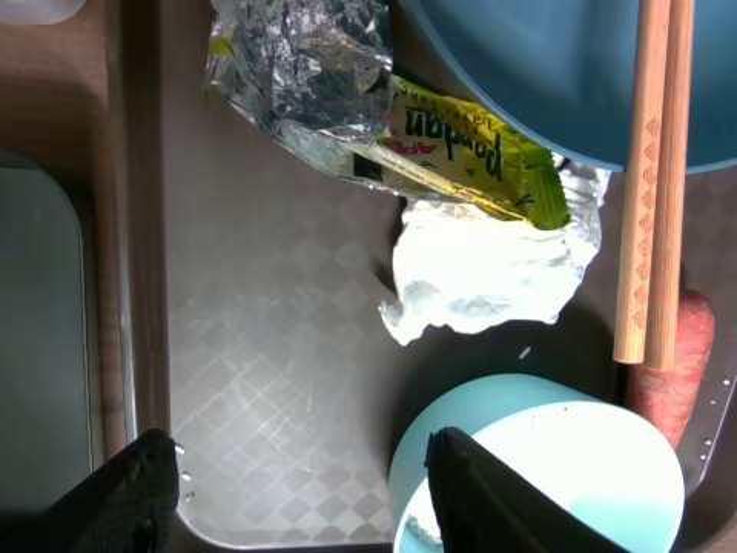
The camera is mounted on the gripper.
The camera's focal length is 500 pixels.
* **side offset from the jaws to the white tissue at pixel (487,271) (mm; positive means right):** 67
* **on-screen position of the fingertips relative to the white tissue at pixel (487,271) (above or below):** below
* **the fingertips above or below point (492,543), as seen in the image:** above
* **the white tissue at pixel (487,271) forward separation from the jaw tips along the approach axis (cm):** 9
